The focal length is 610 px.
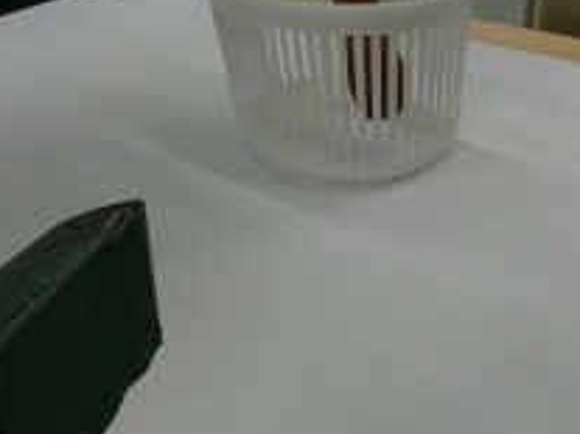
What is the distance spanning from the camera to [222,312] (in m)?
0.251

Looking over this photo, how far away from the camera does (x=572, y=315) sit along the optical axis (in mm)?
223

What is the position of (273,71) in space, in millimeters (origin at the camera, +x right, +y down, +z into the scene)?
(-7, -68, 285)

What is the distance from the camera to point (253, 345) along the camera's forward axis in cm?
23.5

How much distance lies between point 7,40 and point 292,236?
385 millimetres

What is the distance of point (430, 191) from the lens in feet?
0.978

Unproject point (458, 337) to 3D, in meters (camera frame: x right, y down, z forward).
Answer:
(0.063, 0.045, 0.223)

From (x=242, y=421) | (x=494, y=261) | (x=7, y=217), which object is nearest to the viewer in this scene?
(x=242, y=421)

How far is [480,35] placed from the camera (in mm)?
491

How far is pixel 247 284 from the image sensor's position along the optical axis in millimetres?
262

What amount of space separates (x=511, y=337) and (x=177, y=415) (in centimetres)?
12.0

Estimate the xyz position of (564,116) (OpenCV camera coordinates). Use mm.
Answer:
(163, -60, 339)

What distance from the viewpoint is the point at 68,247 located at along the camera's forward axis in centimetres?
8.1

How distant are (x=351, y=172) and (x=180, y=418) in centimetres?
14.1

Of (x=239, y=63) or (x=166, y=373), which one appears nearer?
(x=166, y=373)

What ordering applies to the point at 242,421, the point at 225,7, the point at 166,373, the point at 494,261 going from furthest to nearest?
the point at 225,7, the point at 494,261, the point at 166,373, the point at 242,421

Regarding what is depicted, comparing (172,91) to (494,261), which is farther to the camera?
(172,91)

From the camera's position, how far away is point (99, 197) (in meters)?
0.330

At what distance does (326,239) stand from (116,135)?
16.9 cm

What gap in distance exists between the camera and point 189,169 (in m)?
0.342

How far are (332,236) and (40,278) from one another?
212mm

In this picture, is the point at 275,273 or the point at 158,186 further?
the point at 158,186

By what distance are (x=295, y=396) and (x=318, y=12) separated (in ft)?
0.502
